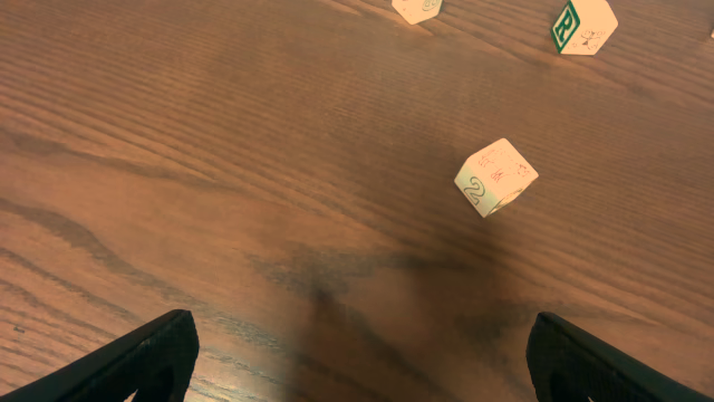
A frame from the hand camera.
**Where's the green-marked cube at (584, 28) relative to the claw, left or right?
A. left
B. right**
B

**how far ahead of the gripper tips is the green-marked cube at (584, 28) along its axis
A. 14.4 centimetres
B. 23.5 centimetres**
B

